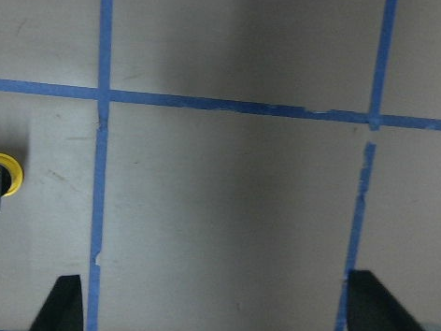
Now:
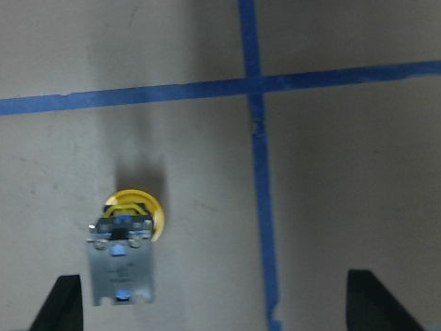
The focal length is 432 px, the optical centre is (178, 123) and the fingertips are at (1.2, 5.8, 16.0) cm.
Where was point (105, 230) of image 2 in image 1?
out of view
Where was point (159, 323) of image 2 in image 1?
[10, 251]
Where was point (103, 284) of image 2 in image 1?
out of view
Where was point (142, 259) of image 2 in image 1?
out of view
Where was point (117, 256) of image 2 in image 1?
out of view
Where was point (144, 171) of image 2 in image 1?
[13, 142]
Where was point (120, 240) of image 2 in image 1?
out of view
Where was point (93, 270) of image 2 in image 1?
out of view
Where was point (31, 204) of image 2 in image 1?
out of view
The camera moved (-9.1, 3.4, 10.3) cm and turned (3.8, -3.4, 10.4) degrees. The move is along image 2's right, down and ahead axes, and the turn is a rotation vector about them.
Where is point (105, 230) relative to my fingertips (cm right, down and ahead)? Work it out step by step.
Match in image 1: out of view, so can't triangulate
Estimated depth ≈ 21.3 cm
Right of the camera = (x - centre x) × depth / focal length = (105 - 178) × 21.3 / 432 = -3.6 cm
Down from the camera = (y - centre y) × depth / focal length = (230 - 123) × 21.3 / 432 = 5.3 cm
From the fingertips = (right, down, depth) - fingertips = (-3.6, 5.3, 21.3) - (1.2, 5.8, 16.0) = (-4.8, -0.5, 5.3) cm
Between the fingers? no
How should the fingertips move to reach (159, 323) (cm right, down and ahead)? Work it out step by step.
Match in image 1: (10, 251)
Lens distortion: small
Without the rotation = (10, 251) rotated by (-3.8, 3.4, -10.4) degrees = (63, 306)
Disparity in x = 63 - 159 = -96 px
Pixels from centre = 63 - 178 = -115 px
Depth = (focal length × move right - pixels from centre × move ahead) / disparity = (432 × (-9.1) - (-115) × 10.3) / (-96) = (-3931.2 - (-1184.5)) / (-96) = -2746.7 / (-96) = 28.6 cm
Right of the camera = (x - centre x) × depth / focal length = (159 - 178) × 28.6 / 432 = -1.3 cm
Down from the camera = (y - centre y) × depth / focal length = (323 - 123) × 28.6 / 432 = 13.2 cm
From the fingertips = (right, down, depth) - fingertips = (-1.3, 13.2, 28.6) - (1.2, 5.8, 16.0) = (-2.5, 7.4, 12.6) cm
Between the fingers? no
